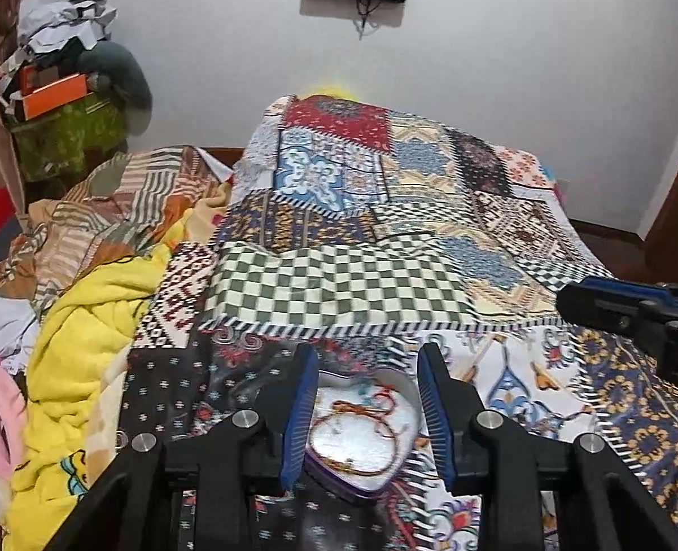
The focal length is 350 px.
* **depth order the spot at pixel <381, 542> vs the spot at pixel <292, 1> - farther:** spot at pixel <292, 1>
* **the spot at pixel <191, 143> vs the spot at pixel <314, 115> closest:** spot at pixel <314, 115>
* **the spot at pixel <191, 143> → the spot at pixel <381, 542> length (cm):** 169.8
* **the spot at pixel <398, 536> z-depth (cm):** 17.7
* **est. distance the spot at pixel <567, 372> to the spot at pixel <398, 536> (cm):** 23.0
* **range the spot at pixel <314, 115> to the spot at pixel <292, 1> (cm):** 85.5
